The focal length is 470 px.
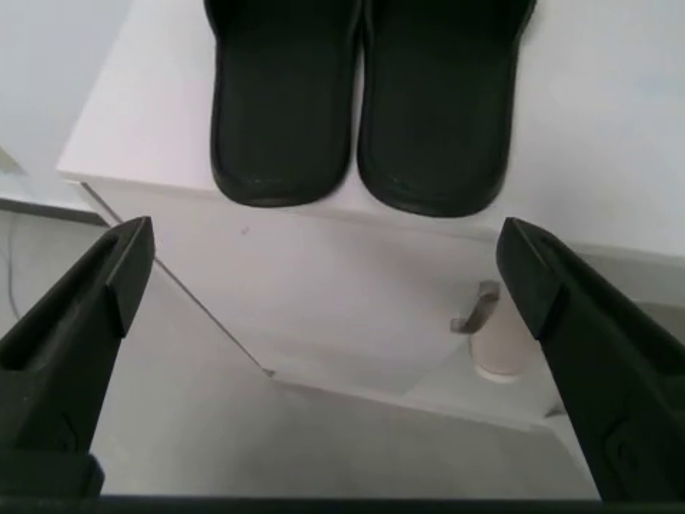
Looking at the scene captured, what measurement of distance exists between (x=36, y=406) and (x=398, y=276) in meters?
0.27

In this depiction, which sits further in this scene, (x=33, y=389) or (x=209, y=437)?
(x=209, y=437)

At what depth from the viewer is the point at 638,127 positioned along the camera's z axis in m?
0.28

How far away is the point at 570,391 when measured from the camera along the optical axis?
0.338 ft

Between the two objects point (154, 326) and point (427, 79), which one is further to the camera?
point (154, 326)

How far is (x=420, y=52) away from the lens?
269mm

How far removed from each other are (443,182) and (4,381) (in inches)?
8.23

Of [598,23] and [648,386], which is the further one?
[598,23]

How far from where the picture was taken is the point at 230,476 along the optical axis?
0.95 m

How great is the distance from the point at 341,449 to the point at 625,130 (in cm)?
85.5

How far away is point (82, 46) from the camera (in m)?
0.57

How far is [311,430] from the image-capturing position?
981 millimetres

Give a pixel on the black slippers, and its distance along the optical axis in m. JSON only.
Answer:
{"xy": [286, 100], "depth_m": 0.257}

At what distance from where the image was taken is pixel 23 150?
82.8 centimetres

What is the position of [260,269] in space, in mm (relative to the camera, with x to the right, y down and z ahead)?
(-62, 9, 348)

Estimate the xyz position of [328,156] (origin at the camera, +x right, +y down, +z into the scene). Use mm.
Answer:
(-7, -53, 245)

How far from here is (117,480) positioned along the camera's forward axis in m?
0.94
